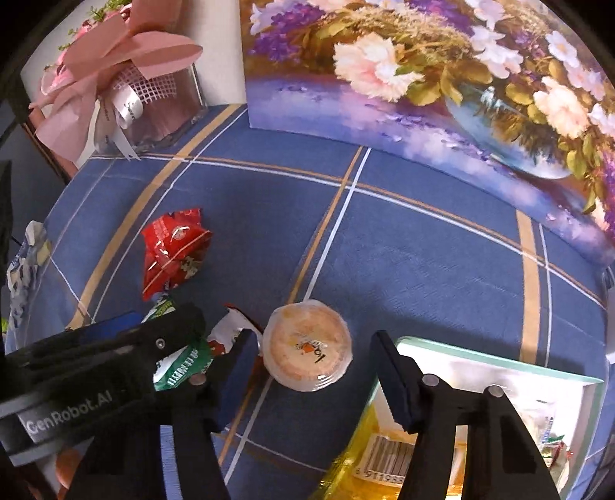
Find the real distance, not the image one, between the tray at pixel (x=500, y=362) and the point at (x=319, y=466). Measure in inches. Roughly 5.4 in.
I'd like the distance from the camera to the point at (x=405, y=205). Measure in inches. That's 7.7 in.
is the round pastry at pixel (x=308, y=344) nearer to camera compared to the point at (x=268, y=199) Yep
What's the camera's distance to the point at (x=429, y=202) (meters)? It's about 0.198 m away.
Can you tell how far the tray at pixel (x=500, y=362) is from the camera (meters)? 0.109 m, roughly.
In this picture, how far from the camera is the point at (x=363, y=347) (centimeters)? 15.0 cm or so.
